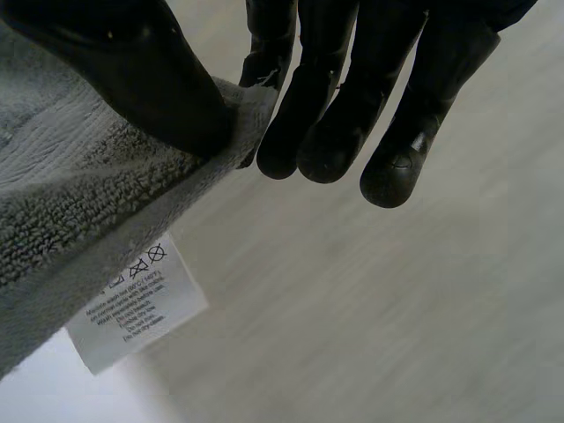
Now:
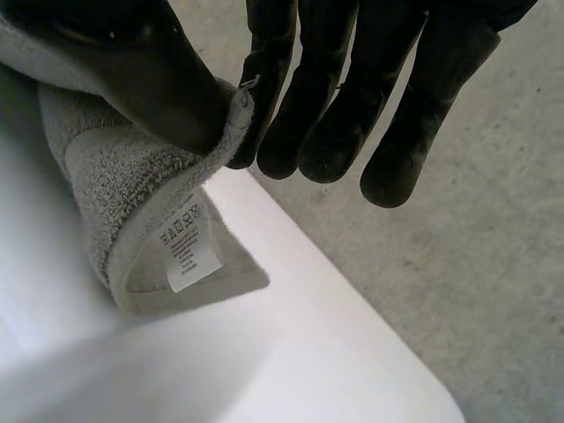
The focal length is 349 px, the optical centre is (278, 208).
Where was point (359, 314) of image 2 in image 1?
out of view
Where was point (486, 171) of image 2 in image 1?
[377, 371]
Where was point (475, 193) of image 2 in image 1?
[365, 396]
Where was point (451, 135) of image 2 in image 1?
[343, 323]
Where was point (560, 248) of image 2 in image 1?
out of view
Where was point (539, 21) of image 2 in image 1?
[427, 220]
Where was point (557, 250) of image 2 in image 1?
out of view
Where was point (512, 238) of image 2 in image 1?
out of view
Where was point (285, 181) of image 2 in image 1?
[159, 347]
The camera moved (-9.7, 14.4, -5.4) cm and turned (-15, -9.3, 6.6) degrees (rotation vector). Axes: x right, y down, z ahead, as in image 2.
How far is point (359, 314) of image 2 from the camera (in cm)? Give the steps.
Same point in image 1: out of view, so can't triangulate
Depth by eye ≈ 58.1 cm
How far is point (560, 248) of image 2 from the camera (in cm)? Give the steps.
Same point in image 1: out of view, so can't triangulate
Depth by eye ≈ 54.3 cm
